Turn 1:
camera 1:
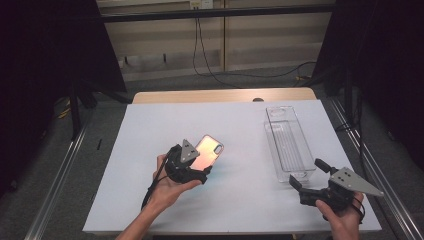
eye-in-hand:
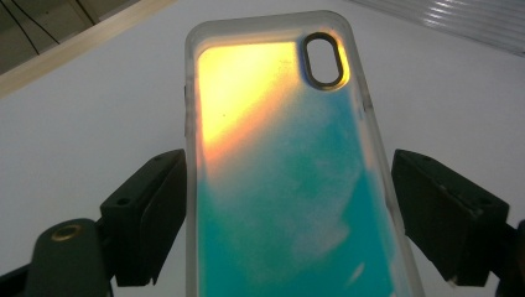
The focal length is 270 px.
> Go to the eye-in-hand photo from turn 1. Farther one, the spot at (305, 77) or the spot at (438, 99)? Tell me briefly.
The spot at (438, 99) is the more distant one.
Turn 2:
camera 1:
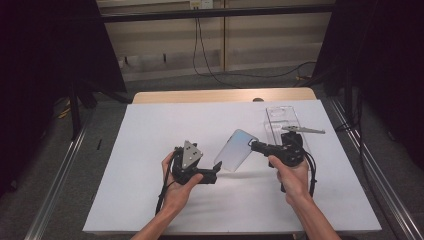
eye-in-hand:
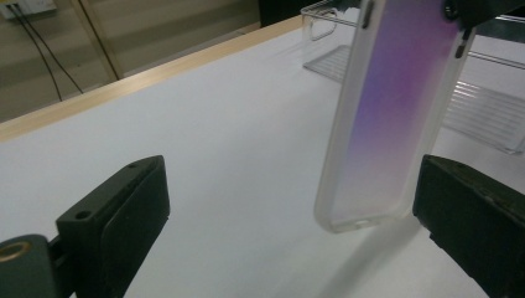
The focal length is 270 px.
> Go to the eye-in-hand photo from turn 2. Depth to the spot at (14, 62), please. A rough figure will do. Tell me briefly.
Roughly 41 in from the viewpoint.
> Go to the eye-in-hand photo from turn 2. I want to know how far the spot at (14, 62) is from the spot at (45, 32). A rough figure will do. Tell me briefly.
Roughly 7 in.
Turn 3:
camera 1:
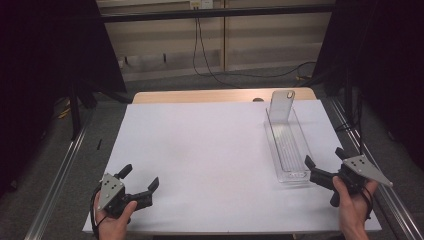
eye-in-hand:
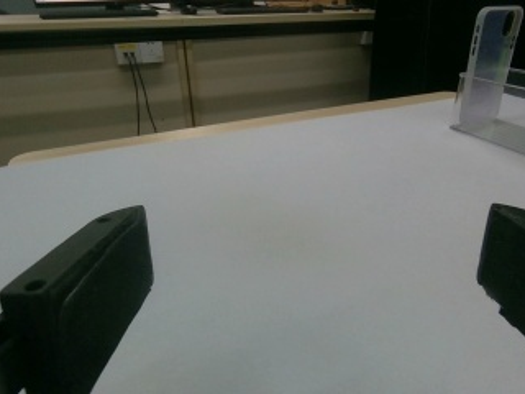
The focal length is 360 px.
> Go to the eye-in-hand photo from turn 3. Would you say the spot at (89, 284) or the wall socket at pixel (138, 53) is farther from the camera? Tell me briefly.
The wall socket at pixel (138, 53) is further away.
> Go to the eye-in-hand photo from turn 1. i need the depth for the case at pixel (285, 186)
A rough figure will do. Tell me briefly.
The case at pixel (285, 186) sits about 3 in away.
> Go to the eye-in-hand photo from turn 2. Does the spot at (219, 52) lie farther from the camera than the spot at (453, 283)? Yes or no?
Yes.
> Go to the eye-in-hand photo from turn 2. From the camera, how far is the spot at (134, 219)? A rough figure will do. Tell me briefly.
That's 3 in.
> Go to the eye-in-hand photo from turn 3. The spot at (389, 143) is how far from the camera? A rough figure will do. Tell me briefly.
About 17 in.
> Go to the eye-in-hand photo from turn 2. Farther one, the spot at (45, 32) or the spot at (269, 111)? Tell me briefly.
It would be the spot at (45, 32).
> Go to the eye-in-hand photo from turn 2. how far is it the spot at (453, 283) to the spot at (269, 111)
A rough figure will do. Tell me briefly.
Somewhere around 8 in.
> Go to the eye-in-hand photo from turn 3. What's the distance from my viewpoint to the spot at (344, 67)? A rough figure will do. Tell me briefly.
Maybe 71 in.
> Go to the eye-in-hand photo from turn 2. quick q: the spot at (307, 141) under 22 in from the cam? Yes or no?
Yes.
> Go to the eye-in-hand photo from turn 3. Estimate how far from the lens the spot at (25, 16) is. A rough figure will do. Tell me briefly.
The depth is 52 in.
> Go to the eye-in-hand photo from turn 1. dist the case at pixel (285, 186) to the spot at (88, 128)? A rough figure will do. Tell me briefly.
It comes to 9 in.
